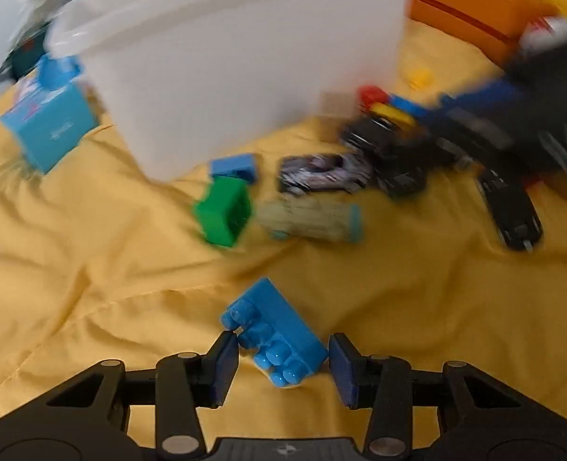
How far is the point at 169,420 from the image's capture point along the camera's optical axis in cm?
6.4

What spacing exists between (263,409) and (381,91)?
25.2 cm

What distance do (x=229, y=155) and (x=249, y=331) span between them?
157mm

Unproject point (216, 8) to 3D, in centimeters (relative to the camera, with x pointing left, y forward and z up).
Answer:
(3.7, 16.7, 12.6)

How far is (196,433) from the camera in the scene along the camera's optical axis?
0.061 m

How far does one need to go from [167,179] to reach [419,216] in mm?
178

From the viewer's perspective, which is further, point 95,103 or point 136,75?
point 95,103

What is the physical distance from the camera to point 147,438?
0.139 meters

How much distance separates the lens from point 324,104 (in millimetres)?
249

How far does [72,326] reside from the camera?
184mm

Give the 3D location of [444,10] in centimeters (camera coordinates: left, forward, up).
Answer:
(-20.4, 35.3, 28.9)

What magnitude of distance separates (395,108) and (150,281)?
22.1 cm

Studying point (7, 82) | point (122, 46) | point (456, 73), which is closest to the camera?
point (122, 46)

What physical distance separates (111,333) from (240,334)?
0.091 m

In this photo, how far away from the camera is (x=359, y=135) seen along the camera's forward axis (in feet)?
0.726

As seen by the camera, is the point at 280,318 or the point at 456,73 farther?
the point at 456,73

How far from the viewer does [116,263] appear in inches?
8.26

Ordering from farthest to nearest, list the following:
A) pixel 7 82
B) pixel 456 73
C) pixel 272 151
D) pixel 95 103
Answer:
pixel 7 82 > pixel 95 103 > pixel 456 73 > pixel 272 151

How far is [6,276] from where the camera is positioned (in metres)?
0.207

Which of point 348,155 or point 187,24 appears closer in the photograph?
point 187,24

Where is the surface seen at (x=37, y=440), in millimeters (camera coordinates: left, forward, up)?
(50, 48, -41)

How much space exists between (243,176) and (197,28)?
0.104 meters

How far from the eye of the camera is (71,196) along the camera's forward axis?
25.1cm
